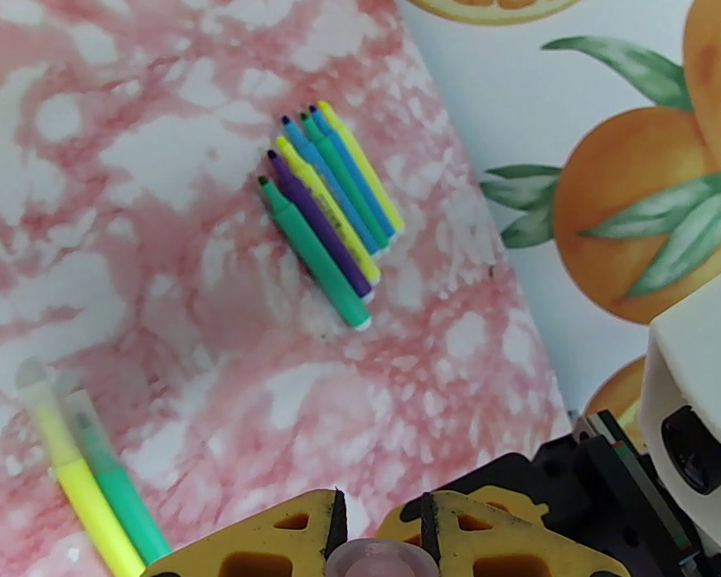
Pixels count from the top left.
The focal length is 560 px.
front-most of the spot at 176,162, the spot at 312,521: the spot at 312,521
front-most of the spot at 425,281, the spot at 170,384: the spot at 170,384
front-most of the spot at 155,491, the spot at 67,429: the spot at 67,429
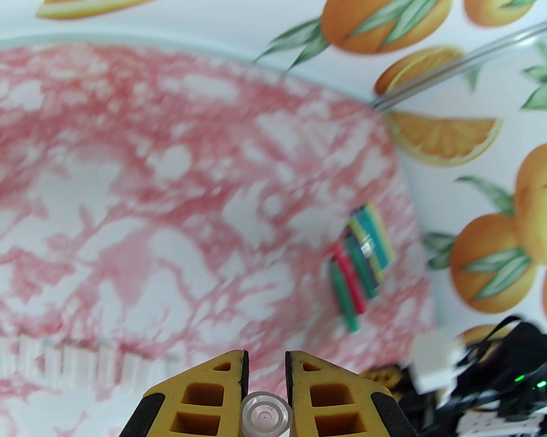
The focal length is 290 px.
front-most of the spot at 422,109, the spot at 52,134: the spot at 52,134
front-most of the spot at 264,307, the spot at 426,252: the spot at 264,307
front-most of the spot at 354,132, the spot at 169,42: the spot at 169,42
